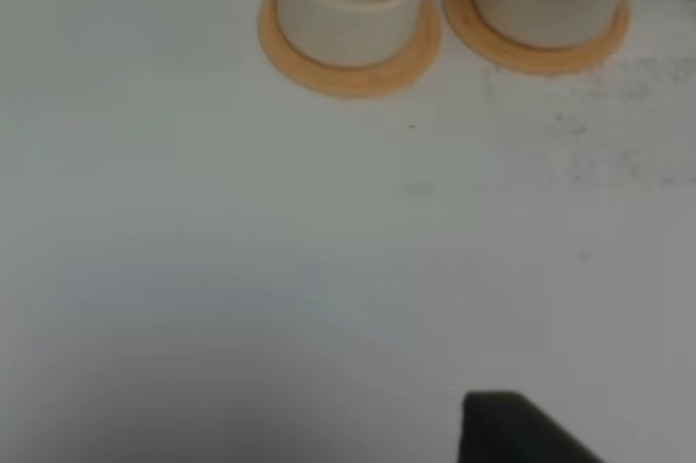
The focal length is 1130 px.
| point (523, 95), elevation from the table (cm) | 0.0 |
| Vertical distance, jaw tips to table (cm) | 22.3 |
